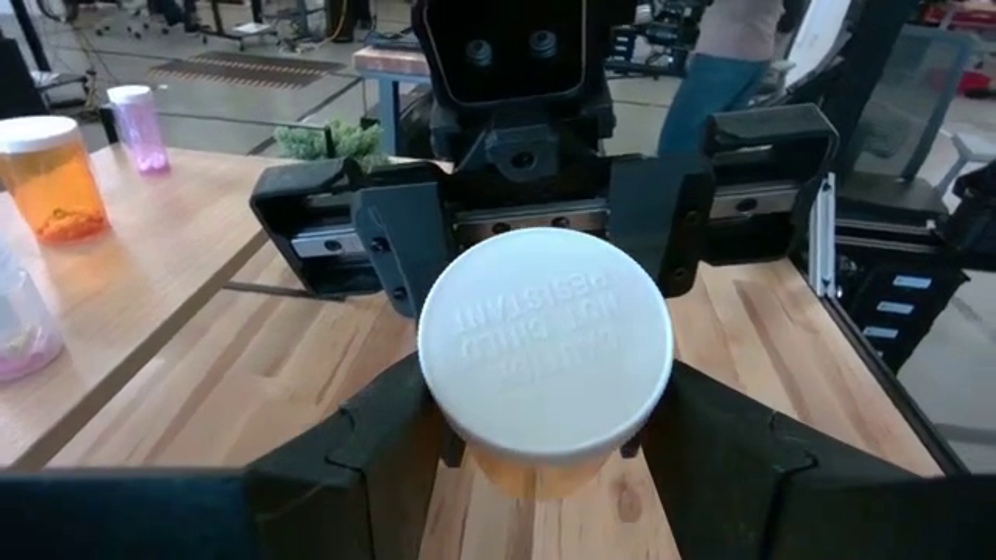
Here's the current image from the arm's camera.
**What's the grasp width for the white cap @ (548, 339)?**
About 44 millimeters

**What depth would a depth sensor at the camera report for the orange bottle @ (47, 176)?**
About 289 millimeters

